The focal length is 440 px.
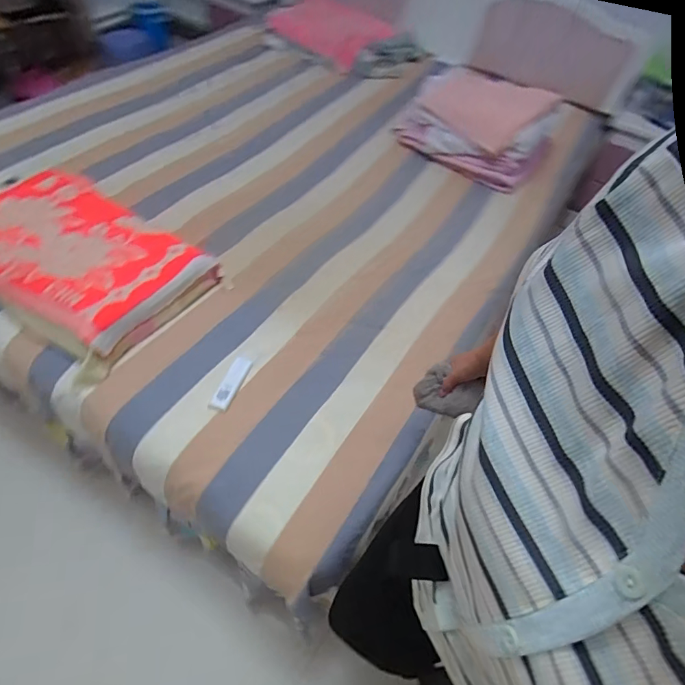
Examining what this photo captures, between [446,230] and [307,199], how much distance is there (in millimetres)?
438

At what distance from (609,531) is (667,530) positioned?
0.026 m

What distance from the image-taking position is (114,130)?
5.324ft

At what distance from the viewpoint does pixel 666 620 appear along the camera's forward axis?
0.181m

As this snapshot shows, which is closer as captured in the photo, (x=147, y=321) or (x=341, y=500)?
(x=341, y=500)

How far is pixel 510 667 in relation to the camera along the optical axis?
0.772ft

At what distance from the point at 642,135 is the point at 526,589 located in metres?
2.230

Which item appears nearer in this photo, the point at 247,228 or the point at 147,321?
the point at 147,321

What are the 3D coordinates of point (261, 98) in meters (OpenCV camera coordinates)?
(-0.302, -0.906, 1.651)

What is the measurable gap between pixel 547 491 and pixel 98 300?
3.197ft

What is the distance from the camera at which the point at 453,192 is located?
1.448 meters

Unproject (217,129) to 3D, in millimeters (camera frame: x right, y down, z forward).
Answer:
(-445, -757, 1580)

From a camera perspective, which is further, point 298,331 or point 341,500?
point 298,331

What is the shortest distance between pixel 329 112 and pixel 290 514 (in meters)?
1.520

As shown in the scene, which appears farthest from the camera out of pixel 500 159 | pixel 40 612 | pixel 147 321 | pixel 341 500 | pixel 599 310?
pixel 500 159

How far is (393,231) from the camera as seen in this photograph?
4.404ft

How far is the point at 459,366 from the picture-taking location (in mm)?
694

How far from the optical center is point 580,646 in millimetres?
202

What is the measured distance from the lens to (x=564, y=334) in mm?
230

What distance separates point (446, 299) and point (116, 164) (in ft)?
3.917

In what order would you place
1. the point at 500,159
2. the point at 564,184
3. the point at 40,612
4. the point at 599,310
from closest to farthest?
1. the point at 599,310
2. the point at 40,612
3. the point at 500,159
4. the point at 564,184

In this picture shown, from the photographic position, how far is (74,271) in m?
0.992

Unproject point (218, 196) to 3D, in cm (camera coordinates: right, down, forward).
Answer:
(-38.1, -45.1, 136.7)
